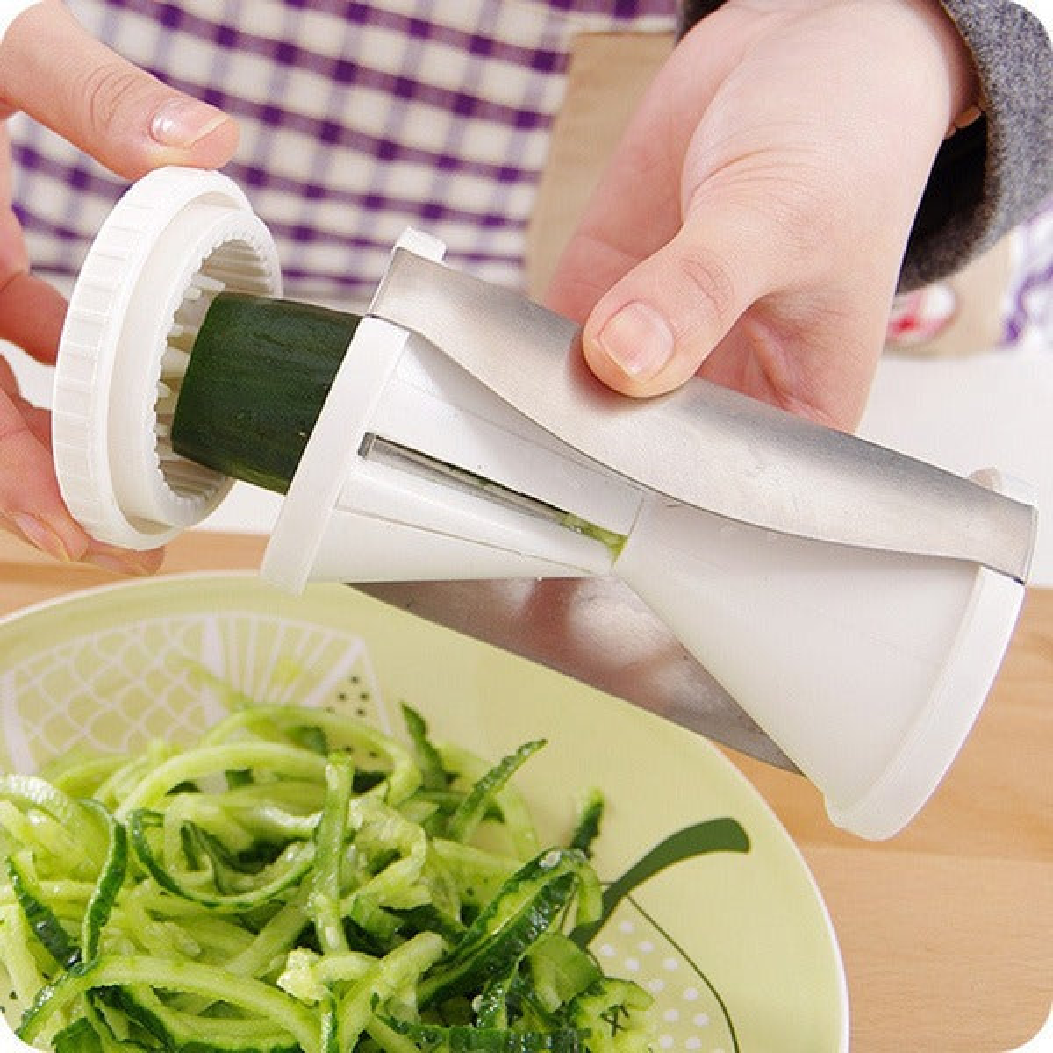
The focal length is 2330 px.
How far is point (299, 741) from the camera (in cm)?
55.1
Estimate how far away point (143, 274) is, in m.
0.416
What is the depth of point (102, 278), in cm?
41.3
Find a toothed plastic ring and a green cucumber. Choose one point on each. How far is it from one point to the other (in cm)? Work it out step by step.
Toothed plastic ring: at (148, 351), depth ≈ 41.7 cm
Green cucumber: at (258, 385), depth ≈ 43.0 cm
Difference across the image ≈ 1.9 cm
Depth difference = 43.0 - 41.7 = 1.3 cm
Straight-line distance = √(difference across the image² + depth difference²) = √(1.9² + 1.3²) = 2.3 cm
